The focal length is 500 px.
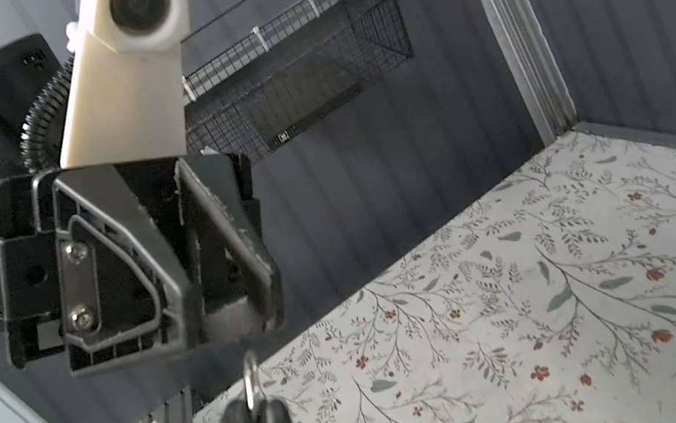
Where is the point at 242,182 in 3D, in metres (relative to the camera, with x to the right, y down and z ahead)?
(-0.043, -0.013, 0.217)

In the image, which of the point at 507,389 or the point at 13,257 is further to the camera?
the point at 507,389

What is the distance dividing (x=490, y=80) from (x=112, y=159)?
0.78 meters

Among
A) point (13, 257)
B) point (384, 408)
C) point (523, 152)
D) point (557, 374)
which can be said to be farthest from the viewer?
point (523, 152)

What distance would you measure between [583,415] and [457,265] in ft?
0.82

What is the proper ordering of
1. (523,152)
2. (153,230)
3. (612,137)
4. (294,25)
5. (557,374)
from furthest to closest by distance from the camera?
(523,152), (612,137), (294,25), (557,374), (153,230)

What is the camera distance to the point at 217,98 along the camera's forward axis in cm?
69.3

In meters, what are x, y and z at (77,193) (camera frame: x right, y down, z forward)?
(-0.084, -0.005, 0.151)

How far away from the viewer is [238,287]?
18.6cm

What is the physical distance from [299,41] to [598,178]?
1.431 ft

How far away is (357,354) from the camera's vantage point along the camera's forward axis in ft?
2.23

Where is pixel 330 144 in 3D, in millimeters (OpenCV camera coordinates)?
(-18, -103, 792)

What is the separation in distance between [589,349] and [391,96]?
0.43 m

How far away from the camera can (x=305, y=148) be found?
30.67 inches

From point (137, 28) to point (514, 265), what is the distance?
58.9 cm

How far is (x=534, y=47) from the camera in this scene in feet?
2.77

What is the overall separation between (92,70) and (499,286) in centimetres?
57.5

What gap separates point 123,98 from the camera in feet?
0.58

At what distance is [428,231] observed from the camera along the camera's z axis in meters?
0.90

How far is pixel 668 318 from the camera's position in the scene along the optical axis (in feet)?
1.72

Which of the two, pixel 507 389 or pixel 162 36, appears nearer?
pixel 162 36

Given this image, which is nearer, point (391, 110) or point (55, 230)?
point (55, 230)

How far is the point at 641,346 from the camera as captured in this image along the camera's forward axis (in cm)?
51.5
